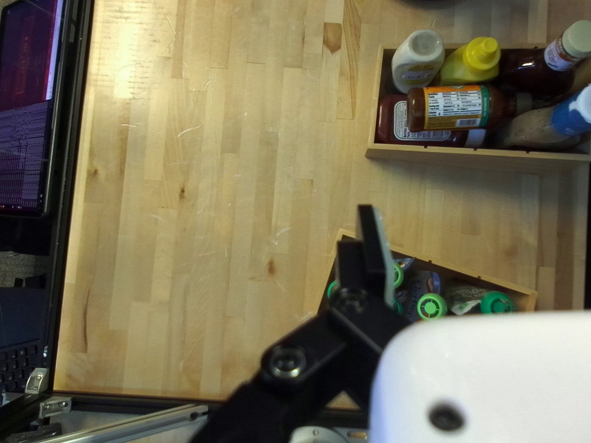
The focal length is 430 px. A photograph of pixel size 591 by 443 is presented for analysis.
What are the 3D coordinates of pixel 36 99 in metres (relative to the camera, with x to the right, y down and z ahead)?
(-0.395, -0.188, 0.686)

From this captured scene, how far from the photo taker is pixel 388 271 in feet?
0.405

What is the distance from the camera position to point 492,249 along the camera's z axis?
0.616m

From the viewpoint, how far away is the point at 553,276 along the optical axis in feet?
1.991

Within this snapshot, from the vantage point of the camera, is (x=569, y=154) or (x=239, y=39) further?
(x=239, y=39)

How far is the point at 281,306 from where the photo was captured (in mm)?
638

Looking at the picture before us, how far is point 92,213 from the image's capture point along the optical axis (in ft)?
2.180

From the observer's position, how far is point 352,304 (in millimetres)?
113

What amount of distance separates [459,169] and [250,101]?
0.330 metres

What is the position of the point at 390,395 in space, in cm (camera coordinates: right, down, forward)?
(1.8, 3.2, 7.8)

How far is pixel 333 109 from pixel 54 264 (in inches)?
18.43

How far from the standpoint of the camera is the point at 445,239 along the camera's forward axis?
62.2cm

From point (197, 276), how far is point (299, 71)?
34.4 cm

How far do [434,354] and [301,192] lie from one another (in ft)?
1.850

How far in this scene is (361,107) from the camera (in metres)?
0.640

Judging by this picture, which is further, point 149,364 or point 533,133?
point 149,364

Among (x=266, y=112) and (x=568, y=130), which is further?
(x=266, y=112)

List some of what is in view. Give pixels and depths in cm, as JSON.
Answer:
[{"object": "red bottle", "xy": [433, 135], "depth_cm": 54.6}, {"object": "screen", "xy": [23, 107], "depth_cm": 70.5}]
